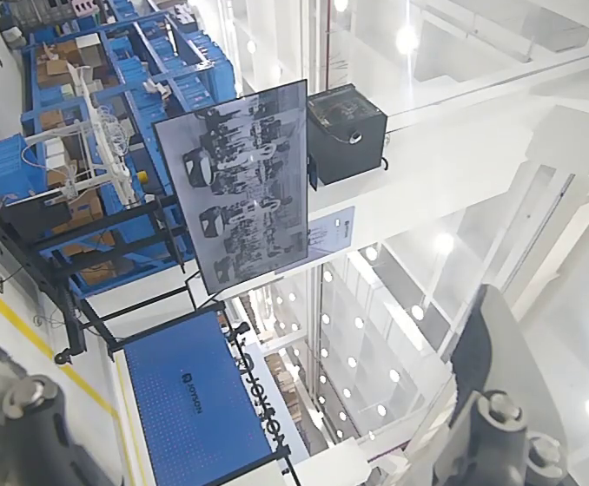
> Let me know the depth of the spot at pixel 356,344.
6.987 m
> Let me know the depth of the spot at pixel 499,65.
3.768 m
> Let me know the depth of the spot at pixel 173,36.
4.712 m
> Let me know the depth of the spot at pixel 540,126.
3.175 m
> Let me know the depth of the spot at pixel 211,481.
2.852 m
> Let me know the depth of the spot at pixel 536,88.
3.164 m
